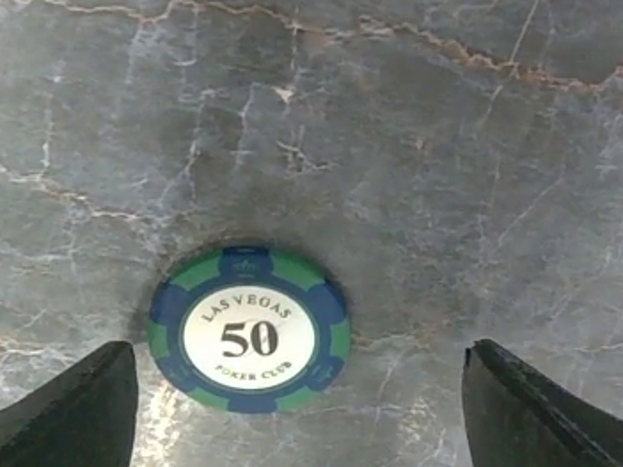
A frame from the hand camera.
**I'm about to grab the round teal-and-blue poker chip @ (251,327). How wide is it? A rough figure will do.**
4 centimeters.

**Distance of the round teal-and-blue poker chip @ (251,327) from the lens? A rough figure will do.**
15 centimeters.

